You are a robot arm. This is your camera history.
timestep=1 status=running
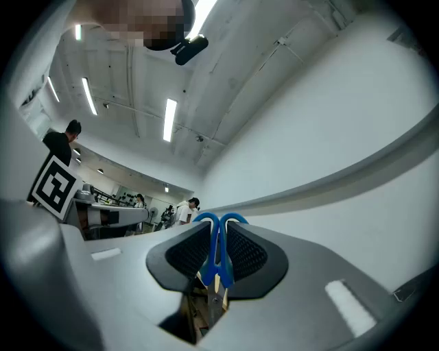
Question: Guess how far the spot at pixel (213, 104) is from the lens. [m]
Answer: 1.89

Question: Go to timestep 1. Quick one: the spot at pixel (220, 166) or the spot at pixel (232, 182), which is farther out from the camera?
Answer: spot at pixel (220, 166)

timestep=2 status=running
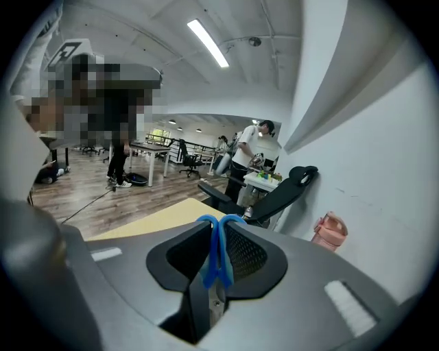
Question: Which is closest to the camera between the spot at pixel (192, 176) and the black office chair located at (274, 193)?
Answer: black office chair located at (274, 193)

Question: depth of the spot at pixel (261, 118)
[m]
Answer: 2.44

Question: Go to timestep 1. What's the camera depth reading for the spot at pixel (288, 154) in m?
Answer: 0.83

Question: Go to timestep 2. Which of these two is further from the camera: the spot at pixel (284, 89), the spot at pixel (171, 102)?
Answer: spot at pixel (171, 102)

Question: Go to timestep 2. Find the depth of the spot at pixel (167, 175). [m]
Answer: 2.64

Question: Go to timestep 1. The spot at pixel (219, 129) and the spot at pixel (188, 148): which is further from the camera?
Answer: spot at pixel (188, 148)

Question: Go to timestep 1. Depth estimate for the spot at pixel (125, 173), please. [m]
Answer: 4.83

